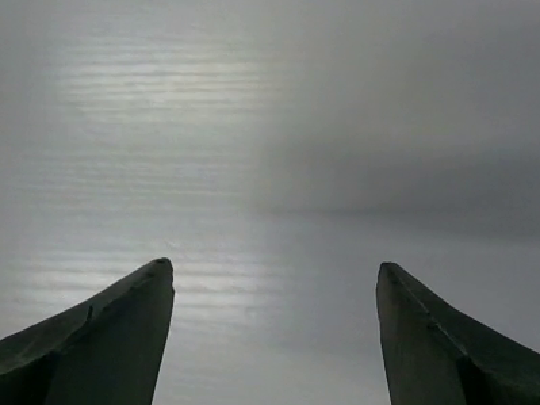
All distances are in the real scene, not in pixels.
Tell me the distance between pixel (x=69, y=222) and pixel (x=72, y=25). 8 cm
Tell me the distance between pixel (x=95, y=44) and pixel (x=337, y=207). 11 cm
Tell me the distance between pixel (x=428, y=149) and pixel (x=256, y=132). 7 cm
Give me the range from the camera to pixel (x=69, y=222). 22 cm
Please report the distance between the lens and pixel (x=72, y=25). 21 cm
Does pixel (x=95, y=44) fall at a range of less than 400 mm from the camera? yep
